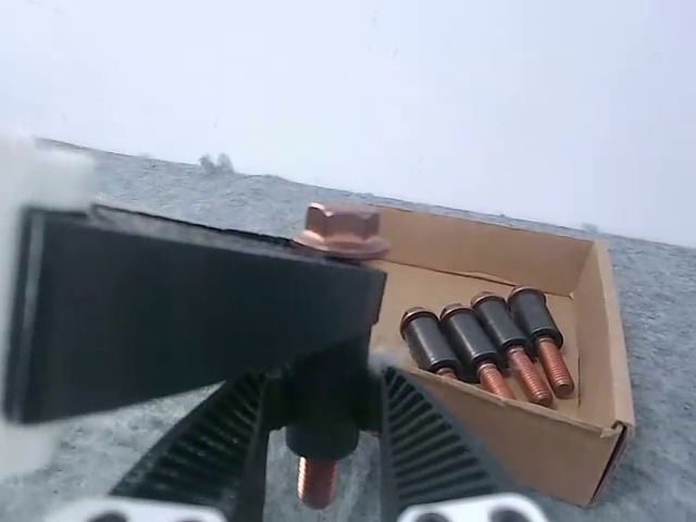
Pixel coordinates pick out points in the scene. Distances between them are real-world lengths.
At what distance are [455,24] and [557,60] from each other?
0.104 meters

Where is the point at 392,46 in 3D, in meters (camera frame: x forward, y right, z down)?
(0.514, 0.036, -0.226)

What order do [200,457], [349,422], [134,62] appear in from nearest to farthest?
[200,457] → [349,422] → [134,62]

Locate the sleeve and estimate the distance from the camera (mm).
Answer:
(322, 422), 119 mm

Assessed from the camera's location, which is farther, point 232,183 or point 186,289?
point 232,183

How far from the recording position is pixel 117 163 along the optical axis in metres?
0.684

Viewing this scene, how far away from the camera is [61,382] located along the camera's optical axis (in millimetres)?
62

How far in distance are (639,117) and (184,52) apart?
1.696ft

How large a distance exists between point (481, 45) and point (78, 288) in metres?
0.499

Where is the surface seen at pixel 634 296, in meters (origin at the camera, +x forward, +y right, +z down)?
(0.406, 0.228, 0.028)

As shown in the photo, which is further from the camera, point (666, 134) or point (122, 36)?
point (122, 36)

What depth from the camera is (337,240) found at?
112 mm

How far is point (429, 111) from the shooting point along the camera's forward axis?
0.534 metres

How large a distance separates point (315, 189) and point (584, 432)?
0.474m

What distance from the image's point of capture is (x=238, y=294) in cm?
8.5

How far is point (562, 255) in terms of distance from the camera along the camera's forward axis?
37.3 centimetres

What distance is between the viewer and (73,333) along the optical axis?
2.46 inches

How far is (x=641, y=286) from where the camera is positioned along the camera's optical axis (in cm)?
42.0
